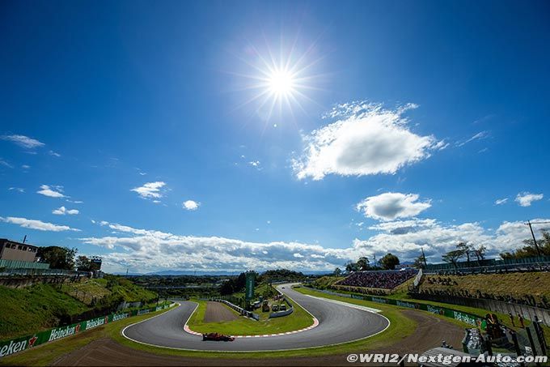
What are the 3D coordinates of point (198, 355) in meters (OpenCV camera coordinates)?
(-7.47, 16.77, 24.98)

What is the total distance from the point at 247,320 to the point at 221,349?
25.1m

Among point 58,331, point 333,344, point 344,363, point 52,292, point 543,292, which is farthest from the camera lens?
point 52,292

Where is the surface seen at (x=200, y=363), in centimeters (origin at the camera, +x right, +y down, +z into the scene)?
(-651, 1580, 2248)

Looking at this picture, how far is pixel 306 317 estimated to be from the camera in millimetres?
46906

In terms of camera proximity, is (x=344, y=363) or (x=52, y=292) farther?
(x=52, y=292)

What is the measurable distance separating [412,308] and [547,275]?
22.8 meters

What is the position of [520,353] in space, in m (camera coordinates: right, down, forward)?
(14.97, 10.36, 15.58)

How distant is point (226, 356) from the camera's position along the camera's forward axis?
2412 centimetres

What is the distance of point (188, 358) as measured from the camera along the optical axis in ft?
79.2

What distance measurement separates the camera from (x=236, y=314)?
201 ft

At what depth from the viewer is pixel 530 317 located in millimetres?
30359

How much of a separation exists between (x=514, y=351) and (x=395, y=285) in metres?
63.8

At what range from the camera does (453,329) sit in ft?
102

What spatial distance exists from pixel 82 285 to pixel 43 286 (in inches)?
629

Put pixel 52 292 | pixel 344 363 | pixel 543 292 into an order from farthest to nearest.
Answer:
pixel 52 292, pixel 543 292, pixel 344 363

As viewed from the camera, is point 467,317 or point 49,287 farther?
point 49,287

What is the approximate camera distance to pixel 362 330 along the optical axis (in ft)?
111

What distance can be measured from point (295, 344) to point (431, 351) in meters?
14.9

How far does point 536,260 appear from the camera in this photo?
51.4 m

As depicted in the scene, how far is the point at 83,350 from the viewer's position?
2728 centimetres

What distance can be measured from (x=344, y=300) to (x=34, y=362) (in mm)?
61207
